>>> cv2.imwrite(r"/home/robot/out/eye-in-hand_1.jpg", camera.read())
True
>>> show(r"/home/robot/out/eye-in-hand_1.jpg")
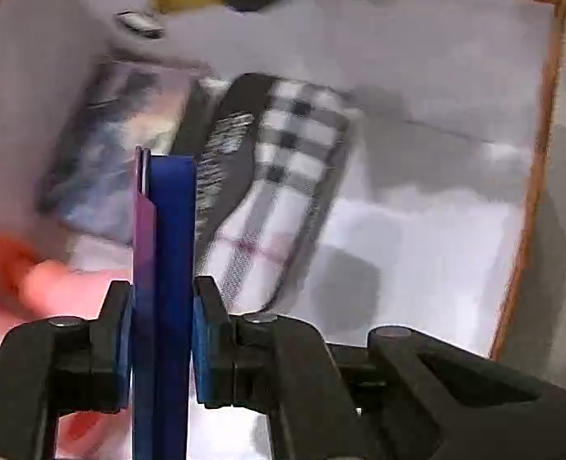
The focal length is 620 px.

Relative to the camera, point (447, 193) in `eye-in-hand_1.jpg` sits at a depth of 295 mm.
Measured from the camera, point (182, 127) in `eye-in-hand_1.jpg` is 302 mm away.
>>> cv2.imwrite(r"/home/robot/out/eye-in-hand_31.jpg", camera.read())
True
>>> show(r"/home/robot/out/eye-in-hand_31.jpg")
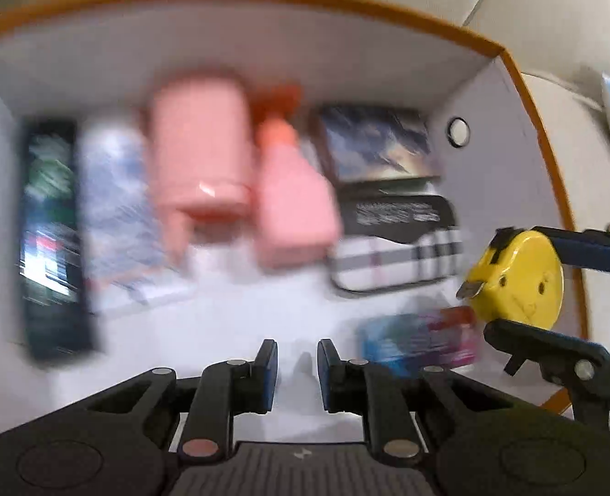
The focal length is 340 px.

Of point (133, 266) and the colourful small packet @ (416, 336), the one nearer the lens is point (133, 266).
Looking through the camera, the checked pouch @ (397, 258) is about 202 mm away.
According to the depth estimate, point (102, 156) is 151 mm from the camera.
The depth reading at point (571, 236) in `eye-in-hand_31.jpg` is 133 mm.
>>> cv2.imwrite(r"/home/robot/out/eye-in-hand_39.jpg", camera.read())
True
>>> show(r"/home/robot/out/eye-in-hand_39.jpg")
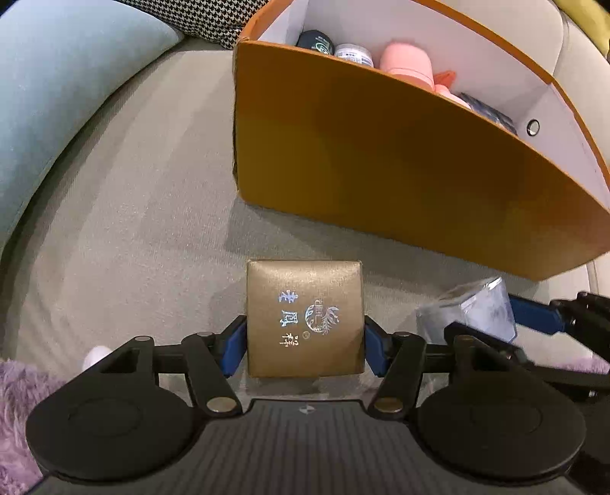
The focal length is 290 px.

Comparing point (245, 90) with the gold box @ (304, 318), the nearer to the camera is point (245, 90).
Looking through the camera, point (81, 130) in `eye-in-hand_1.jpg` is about 318 mm away.
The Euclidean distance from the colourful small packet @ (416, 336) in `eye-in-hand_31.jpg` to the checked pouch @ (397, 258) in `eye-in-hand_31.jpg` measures 49 mm.
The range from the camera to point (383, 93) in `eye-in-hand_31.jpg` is 203 mm.
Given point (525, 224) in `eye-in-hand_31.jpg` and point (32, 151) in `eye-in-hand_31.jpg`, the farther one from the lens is point (525, 224) in `eye-in-hand_31.jpg`.
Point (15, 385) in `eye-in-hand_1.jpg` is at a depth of 77 mm.
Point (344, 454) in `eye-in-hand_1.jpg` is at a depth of 69 mm.
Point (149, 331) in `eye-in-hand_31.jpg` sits 165 mm from the camera.
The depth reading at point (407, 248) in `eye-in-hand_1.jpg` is 293 mm.
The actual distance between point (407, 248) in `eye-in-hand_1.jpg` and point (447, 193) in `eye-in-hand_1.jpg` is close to 33 mm.
